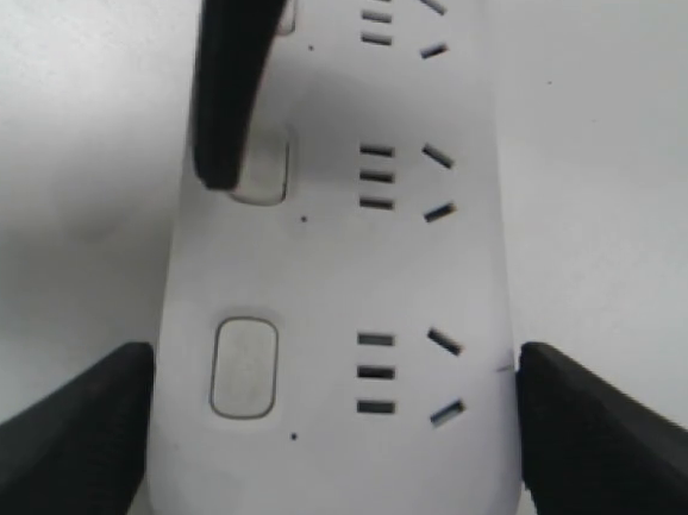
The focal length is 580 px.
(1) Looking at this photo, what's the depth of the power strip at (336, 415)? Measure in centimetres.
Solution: 10.8 cm, roughly.
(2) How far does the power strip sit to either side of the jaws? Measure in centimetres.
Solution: Looks like 0.1 cm to the left.
